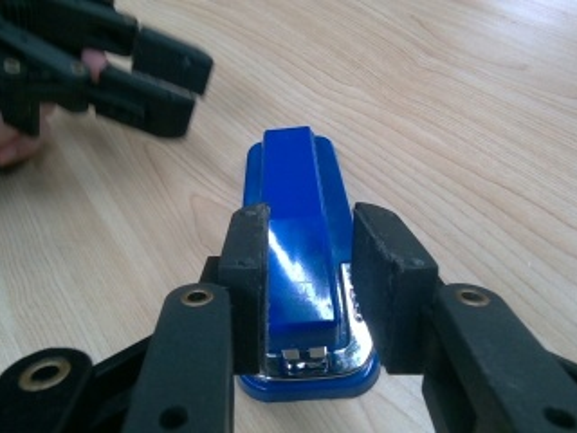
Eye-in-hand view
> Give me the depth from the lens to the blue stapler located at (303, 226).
0.124 metres
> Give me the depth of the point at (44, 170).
0.239 metres
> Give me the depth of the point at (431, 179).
0.210 metres
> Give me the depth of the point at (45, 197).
0.226 metres
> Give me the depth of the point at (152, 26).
0.334 metres
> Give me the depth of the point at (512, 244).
0.183 metres
